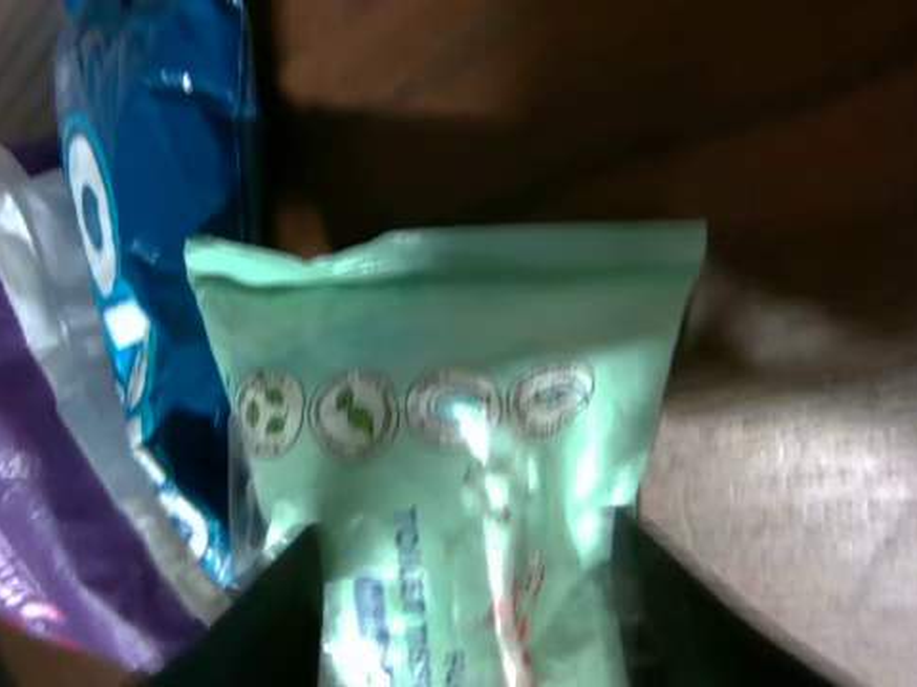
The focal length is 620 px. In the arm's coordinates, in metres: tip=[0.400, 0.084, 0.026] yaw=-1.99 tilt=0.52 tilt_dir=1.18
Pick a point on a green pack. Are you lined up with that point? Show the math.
Green pack: pixel (444, 359)
Going straight down, the gripper lands at: (447, 568)
Gap right in the picture ≈ -0.004 m
Gap up in the picture ≈ 0.032 m
Picture right, in the arm's axes = (cos(yaw), sin(yaw)) = (cos(-1.99), sin(-1.99)) = (-0.407, -0.913)
Picture up, in the arm's axes = (-sin(yaw), cos(yaw)) = (0.913, -0.407)
Move = gap right × picture right + gap up × picture up = -0.004 × (-0.407, -0.913) + 0.032 × (0.913, -0.407) = (0.031, -0.009) m
Goal = tip + move = (0.400, 0.084) + (0.031, -0.009) = (0.431, 0.075) m
Distance to move = √(0.031² + (-0.009)²) = 0.032 m
Lined up (within 0.02 m)? 0.032 ≥ 0.02, so no
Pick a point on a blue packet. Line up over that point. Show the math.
Blue packet: pixel (155, 77)
Going straight down, the gripper lands at: (447, 568)
Gap right in the picture ≈ -0.064 m
Gap up in the picture ≈ 0.067 m
Picture right, in the arm's axes = (cos(yaw), sin(yaw)) = (cos(-1.99), sin(-1.99)) = (-0.407, -0.913)
Picture up, in the arm's axes = (-sin(yaw), cos(yaw)) = (0.913, -0.407)
Move = gap right × picture right + gap up × picture up = -0.064 × (-0.407, -0.913) + 0.067 × (0.913, -0.407) = (0.087, 0.031) m
Goal = tip + move = (0.400, 0.084) + (0.087, 0.031) = (0.487, 0.115) m
Distance to move = √(0.087² + 0.031²) = 0.092 m
Lined up to begin with (within 0.02 m)? 0.092 ≥ 0.02, so no
